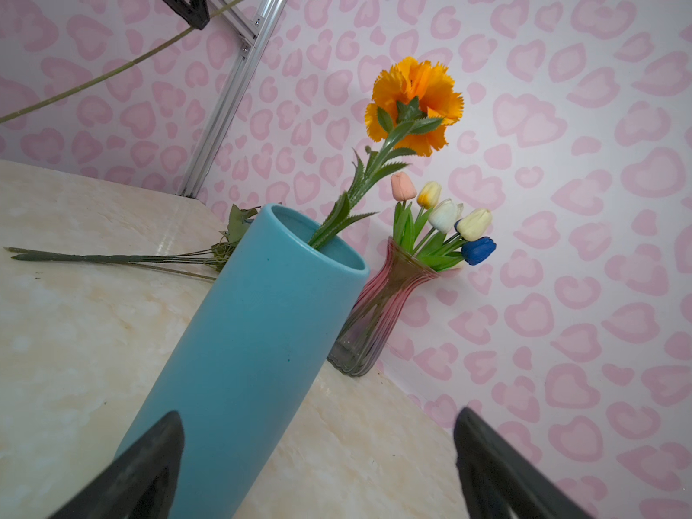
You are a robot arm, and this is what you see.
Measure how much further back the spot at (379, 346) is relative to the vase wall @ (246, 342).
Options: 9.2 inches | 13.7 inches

13.7 inches

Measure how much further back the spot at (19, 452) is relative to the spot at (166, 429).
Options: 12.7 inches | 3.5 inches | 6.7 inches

3.5 inches

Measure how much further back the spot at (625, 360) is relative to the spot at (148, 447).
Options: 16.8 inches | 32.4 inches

16.8 inches

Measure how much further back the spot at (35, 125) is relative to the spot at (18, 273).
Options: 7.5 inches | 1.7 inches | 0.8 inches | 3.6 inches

7.5 inches

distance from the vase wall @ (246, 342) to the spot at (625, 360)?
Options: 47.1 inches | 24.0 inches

24.0 inches

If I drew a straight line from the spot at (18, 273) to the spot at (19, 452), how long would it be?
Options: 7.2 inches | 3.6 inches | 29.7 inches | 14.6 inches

7.2 inches

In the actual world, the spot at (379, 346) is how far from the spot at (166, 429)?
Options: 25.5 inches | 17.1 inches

17.1 inches

